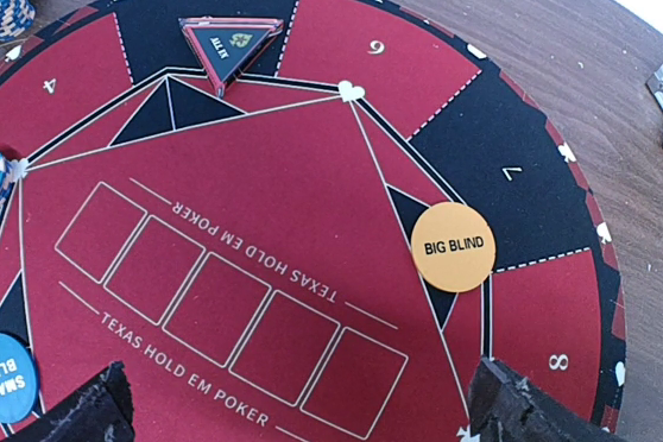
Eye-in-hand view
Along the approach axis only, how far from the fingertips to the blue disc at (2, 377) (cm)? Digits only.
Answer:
3.4
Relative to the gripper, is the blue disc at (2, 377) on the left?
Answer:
Yes
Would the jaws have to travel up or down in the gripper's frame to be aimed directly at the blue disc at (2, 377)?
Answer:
down
